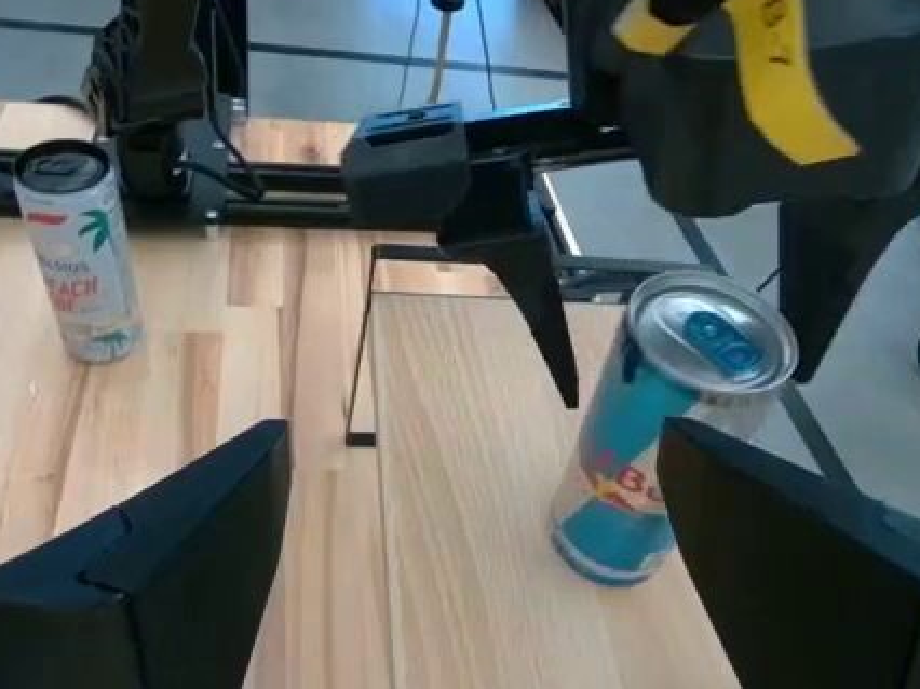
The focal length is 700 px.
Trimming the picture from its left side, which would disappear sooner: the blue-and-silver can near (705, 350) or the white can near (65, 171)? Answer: the white can
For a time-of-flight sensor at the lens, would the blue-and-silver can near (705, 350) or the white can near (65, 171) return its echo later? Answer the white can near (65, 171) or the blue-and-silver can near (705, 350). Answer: the white can
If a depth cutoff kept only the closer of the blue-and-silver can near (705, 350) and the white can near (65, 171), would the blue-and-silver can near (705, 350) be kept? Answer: yes
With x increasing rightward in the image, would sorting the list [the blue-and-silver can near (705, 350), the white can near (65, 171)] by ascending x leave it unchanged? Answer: no
